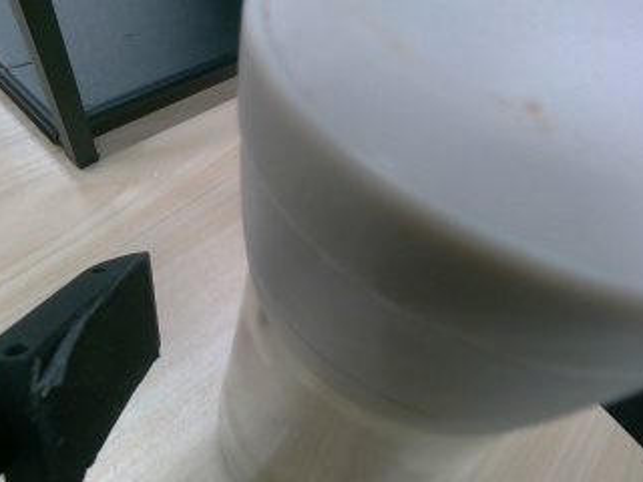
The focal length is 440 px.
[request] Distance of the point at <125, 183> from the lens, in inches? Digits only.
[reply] 8.4
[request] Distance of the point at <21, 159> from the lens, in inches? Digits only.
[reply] 8.3
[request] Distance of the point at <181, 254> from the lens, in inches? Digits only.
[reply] 7.7
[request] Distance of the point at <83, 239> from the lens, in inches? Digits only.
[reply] 7.5
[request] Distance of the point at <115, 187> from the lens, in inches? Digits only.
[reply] 8.3
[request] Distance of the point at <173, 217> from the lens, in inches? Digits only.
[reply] 8.1
